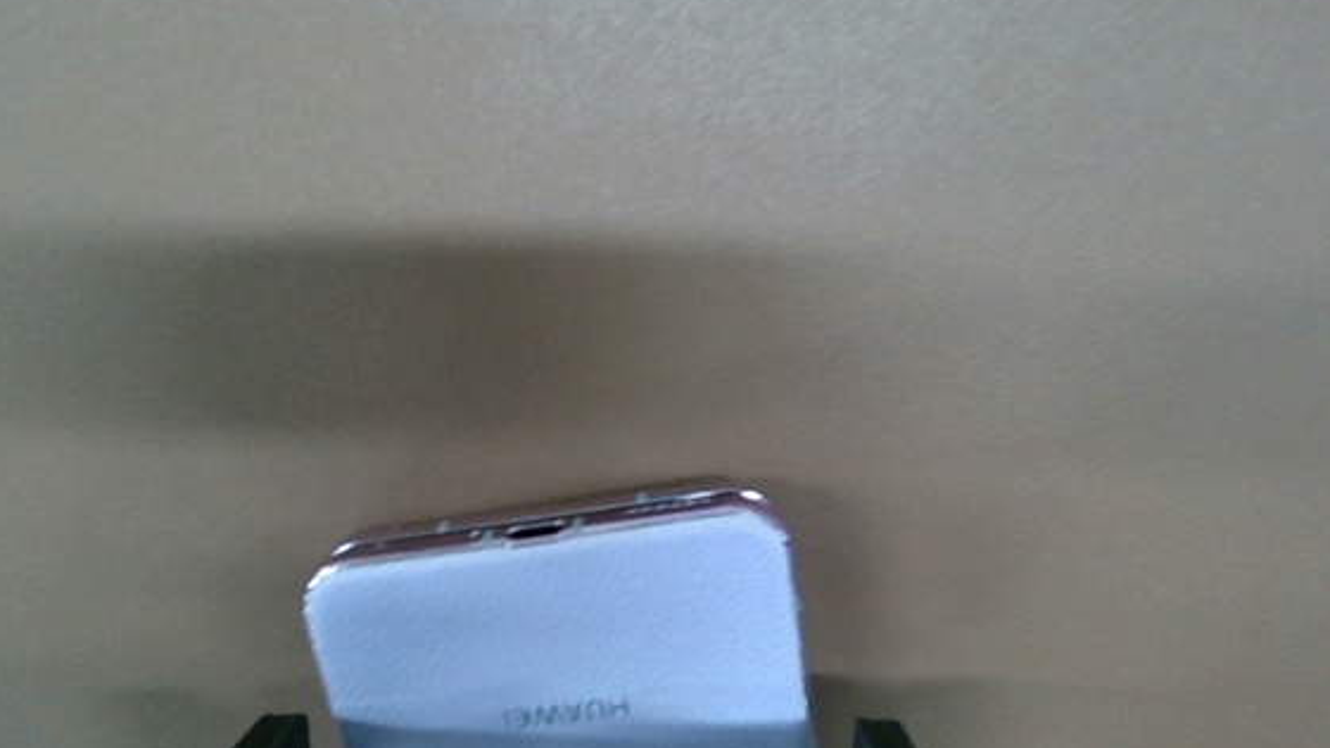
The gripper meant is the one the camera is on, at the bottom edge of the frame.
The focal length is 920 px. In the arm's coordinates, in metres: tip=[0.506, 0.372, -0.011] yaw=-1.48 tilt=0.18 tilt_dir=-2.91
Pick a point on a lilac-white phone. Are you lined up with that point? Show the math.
Lilac-white phone: pixel (575, 742)
Where the gripper would land: (583, 740)
Error right in the image: about -0.001 m
Error up in the image: about 0.015 m
Image right, in the arm's axes = (cos(yaw), sin(yaw)) = (cos(-1.48), sin(-1.48)) = (0.091, -0.996)
Image up, in the arm's axes = (-sin(yaw), cos(yaw)) = (0.996, 0.091)
Move = error right * image right + error up * image up = -0.001 * (0.091, -0.996) + 0.015 * (0.996, 0.091) = (0.015, 0.002) m
New position = tip + move = (0.506, 0.372) + (0.015, 0.002) = (0.521, 0.374) m
Length of the move = sqrt(0.015^2 + 0.002^2) = 0.015 m
Lined up (within 0.02 m)? 0.015 < 0.02, so yes
